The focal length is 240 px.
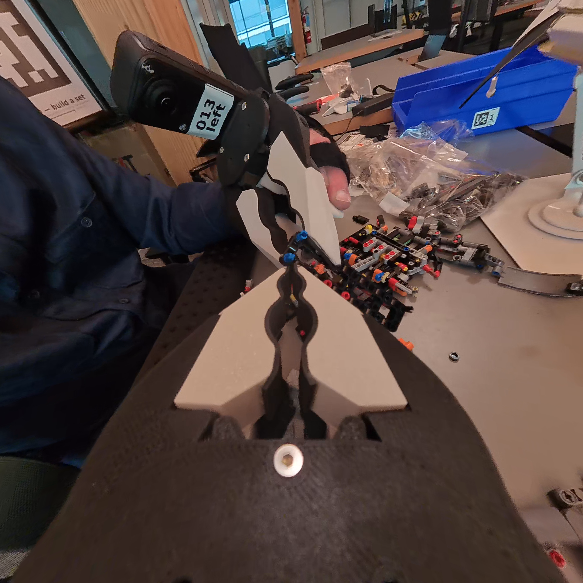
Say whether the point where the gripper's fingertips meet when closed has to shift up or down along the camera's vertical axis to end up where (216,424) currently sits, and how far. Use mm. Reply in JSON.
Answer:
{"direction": "down", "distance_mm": 47}

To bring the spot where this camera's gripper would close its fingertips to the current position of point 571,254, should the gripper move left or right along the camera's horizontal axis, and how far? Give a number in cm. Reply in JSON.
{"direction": "right", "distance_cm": 29.9}

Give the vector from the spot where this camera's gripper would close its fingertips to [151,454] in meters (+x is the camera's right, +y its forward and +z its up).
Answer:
(-0.031, -0.099, -0.050)

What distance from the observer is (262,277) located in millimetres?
362

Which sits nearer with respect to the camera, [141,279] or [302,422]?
[302,422]

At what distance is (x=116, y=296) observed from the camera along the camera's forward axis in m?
0.356

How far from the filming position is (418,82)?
1.997 ft

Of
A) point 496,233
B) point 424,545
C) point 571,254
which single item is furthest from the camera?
point 496,233

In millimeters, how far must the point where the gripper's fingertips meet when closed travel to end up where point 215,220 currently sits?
286

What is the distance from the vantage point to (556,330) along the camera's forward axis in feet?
0.709

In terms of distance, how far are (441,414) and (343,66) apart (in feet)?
3.885

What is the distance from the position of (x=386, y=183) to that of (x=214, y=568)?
1.429 feet

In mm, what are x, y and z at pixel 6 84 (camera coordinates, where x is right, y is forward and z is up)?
(-331, 284, 240)

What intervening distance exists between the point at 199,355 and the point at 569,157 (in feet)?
1.983

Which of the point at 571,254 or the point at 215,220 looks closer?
the point at 571,254

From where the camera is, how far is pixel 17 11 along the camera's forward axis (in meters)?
0.549

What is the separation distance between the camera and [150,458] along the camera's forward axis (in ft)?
0.173

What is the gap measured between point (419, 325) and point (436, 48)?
150.6cm

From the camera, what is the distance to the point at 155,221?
416 millimetres

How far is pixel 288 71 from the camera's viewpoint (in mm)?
4509

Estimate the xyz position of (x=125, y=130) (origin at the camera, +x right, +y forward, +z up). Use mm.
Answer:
(-1579, 2331, 1535)

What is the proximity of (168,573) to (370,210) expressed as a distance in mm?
449

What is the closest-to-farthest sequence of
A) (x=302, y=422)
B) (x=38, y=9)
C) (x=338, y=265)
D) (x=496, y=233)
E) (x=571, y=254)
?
(x=338, y=265), (x=302, y=422), (x=571, y=254), (x=496, y=233), (x=38, y=9)

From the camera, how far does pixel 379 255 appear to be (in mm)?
290

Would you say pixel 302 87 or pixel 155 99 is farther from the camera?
pixel 302 87

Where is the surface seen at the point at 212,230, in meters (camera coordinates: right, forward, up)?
(-0.130, 0.403, 0.100)

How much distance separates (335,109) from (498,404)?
89.1 centimetres
